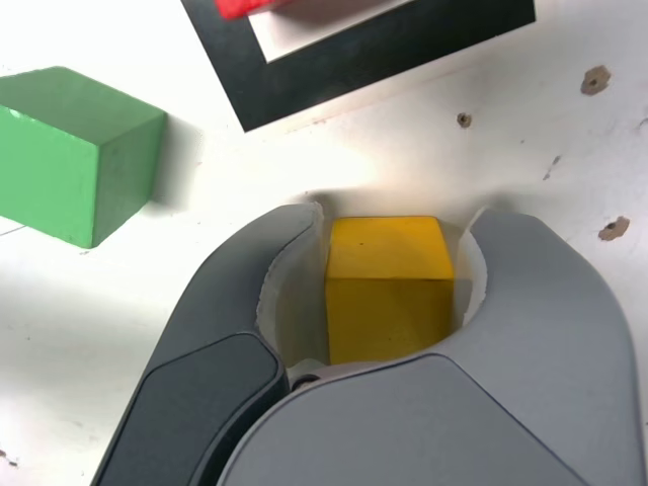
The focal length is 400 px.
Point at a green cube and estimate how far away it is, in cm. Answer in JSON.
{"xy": [76, 152], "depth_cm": 11.1}
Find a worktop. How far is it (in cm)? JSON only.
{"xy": [527, 133], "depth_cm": 12.9}
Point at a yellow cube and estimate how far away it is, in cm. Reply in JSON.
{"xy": [387, 287], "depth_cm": 11.9}
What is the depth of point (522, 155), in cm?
13.3
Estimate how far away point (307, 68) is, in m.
0.13
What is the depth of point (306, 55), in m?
0.13
